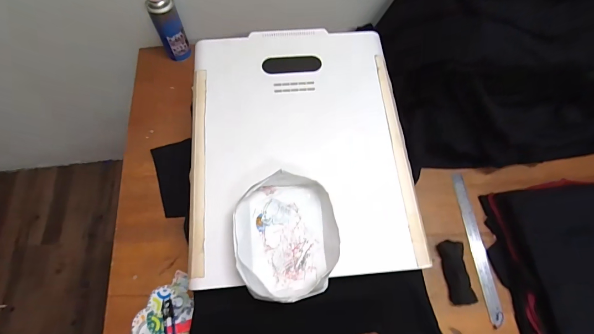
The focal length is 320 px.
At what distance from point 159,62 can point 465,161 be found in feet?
2.739

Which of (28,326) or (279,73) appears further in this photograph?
(28,326)

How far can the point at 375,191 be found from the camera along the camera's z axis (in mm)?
578

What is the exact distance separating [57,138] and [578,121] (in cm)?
208.3

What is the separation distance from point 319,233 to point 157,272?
0.367m

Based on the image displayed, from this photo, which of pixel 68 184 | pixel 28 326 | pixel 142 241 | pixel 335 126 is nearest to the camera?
pixel 335 126

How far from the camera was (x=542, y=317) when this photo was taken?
0.605m

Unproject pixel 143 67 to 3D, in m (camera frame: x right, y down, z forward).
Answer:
(-0.421, -0.272, 0.871)

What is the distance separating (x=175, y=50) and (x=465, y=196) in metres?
0.819

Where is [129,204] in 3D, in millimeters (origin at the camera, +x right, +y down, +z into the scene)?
(-373, 84, 707)

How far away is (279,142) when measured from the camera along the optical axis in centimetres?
60.2

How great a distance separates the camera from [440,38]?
25.71 inches

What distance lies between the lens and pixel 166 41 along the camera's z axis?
2.699 feet

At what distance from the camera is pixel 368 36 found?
0.687 m

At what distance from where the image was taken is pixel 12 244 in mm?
1445

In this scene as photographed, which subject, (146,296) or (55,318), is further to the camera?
(55,318)

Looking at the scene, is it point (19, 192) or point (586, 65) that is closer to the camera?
point (586, 65)

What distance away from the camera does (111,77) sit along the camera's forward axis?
5.880 ft

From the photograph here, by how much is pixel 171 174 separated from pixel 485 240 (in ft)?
2.369

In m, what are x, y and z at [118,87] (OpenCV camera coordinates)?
(-1.029, -0.456, 1.825)

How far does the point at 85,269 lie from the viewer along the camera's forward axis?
1.392 meters

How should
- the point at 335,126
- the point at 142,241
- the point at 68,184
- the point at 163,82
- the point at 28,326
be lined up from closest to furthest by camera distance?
the point at 335,126, the point at 142,241, the point at 163,82, the point at 28,326, the point at 68,184

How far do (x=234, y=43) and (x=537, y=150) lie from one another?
723 mm
